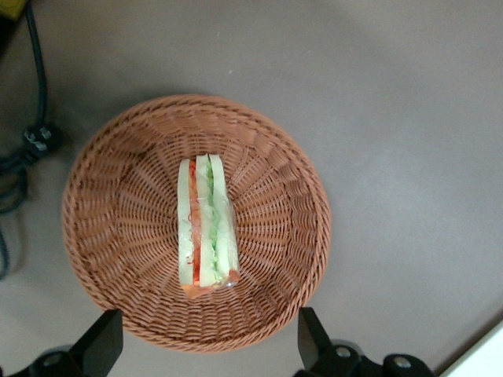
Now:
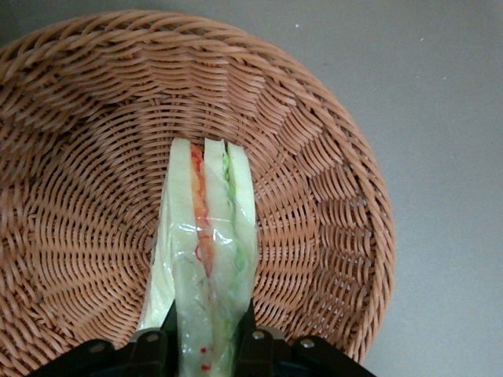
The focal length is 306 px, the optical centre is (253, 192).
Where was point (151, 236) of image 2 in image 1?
hidden
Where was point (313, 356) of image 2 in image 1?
on the gripper
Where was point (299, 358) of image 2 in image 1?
on the gripper
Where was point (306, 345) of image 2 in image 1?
on the gripper
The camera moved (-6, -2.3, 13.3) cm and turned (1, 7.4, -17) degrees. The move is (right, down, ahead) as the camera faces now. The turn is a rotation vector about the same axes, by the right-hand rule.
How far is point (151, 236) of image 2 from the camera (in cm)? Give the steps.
Match in image 1: hidden, so can't triangulate
Depth ≈ 22.3 cm
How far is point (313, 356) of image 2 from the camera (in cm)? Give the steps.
Match in image 1: it moves with the camera, so can't triangulate
Depth ≈ 10.1 cm
